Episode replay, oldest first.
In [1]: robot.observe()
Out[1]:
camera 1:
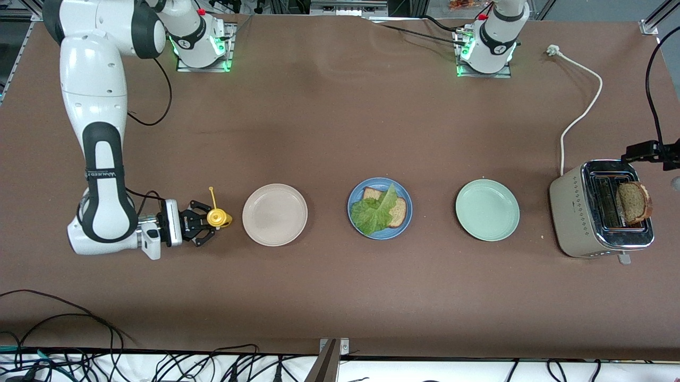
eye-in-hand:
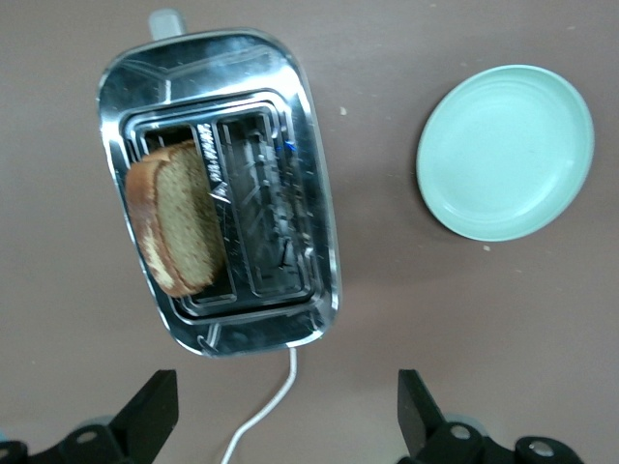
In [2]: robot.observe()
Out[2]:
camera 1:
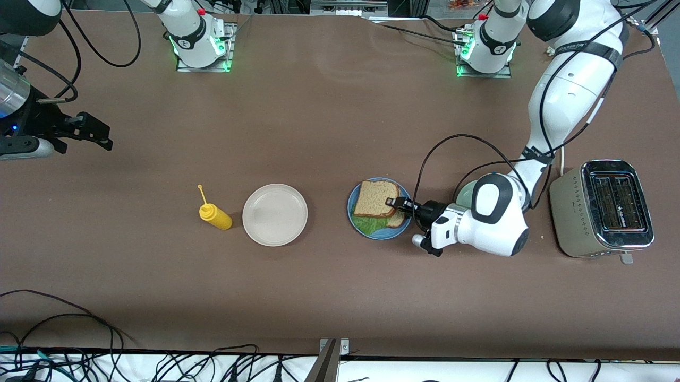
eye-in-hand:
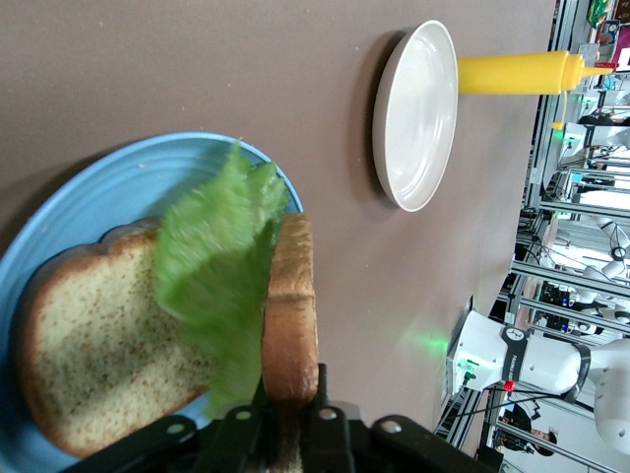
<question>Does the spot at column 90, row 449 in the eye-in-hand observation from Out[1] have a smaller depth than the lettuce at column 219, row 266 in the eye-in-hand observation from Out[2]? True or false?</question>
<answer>True.</answer>
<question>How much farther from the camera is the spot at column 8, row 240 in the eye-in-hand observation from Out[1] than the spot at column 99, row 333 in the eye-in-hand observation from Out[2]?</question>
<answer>295 mm.</answer>
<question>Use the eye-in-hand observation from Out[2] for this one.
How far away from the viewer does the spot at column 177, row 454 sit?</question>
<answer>About 104 mm.</answer>
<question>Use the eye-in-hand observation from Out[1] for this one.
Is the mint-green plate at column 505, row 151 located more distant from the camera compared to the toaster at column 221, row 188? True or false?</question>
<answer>True.</answer>
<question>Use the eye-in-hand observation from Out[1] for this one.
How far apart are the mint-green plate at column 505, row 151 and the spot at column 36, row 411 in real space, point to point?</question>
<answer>About 741 mm.</answer>
